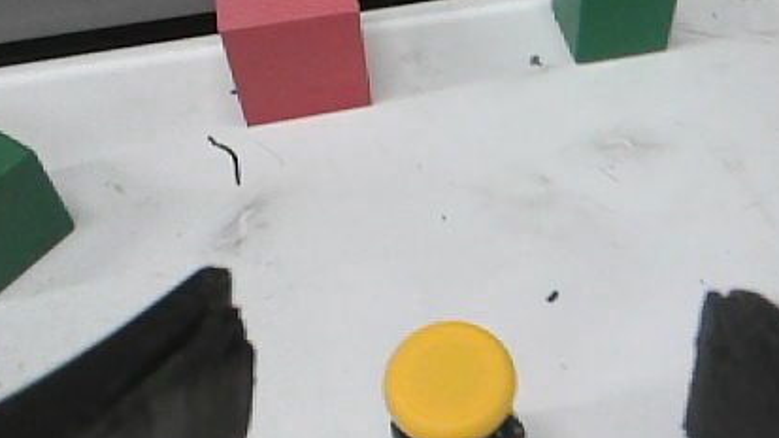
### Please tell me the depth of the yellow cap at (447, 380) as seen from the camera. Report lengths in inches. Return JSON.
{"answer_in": 10.3}

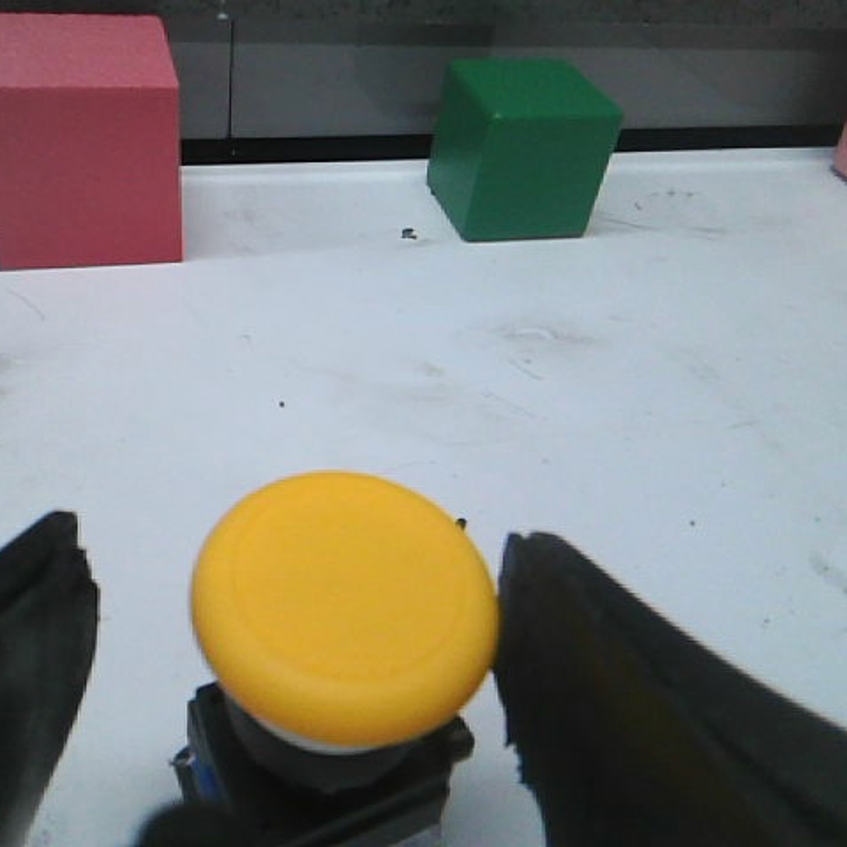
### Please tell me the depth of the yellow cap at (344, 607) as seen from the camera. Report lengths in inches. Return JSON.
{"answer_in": 3.9}

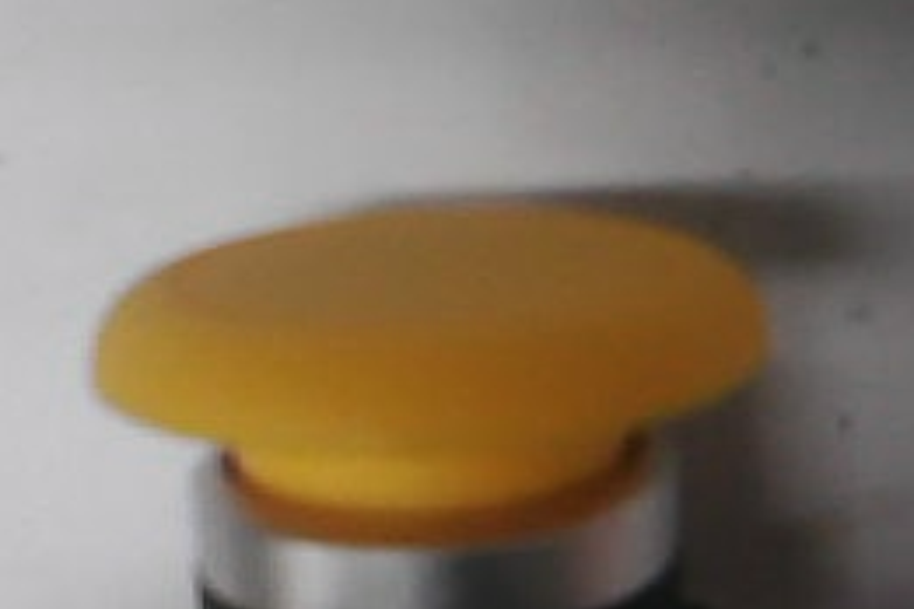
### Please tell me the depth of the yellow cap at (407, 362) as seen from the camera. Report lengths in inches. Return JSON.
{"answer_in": 3.6}

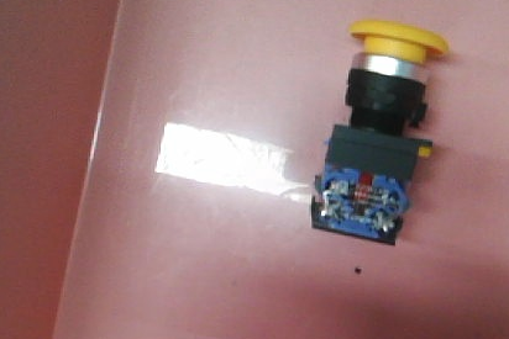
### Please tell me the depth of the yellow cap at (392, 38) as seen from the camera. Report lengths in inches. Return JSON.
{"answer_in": 8.5}

